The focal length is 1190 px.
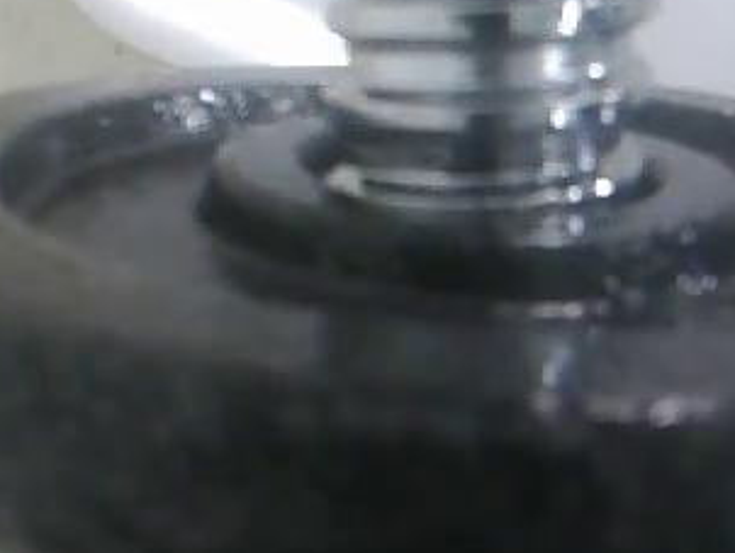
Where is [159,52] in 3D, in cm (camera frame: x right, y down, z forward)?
(-3.5, -3.7, 20.4)

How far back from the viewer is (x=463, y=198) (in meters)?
0.094

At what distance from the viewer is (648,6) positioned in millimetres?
205

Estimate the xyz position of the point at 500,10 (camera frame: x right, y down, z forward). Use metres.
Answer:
(0.010, -0.020, 0.091)

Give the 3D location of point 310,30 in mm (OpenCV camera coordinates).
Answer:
(-10, -42, 206)

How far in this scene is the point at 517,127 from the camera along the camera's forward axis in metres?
0.093

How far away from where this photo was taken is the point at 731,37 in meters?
0.206

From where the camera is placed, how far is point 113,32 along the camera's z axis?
20.6cm

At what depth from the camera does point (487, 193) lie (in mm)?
94

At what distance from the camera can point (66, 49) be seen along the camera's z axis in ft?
0.684

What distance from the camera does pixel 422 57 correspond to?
0.307 feet

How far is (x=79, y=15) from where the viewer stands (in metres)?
0.209
